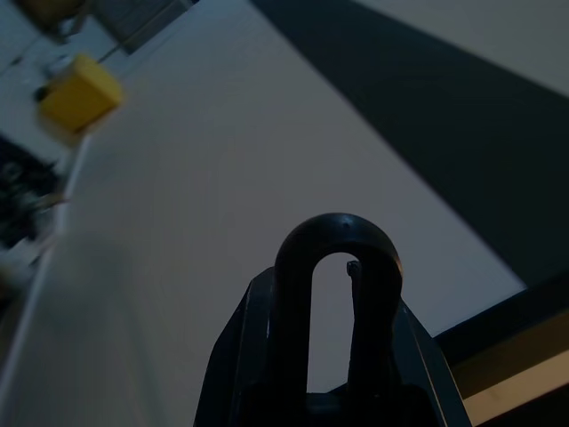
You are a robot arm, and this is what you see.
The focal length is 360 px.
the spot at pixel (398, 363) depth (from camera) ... 3in
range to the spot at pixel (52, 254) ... 32in
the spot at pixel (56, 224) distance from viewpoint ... 34in
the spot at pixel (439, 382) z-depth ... 3in
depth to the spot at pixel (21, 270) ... 31in
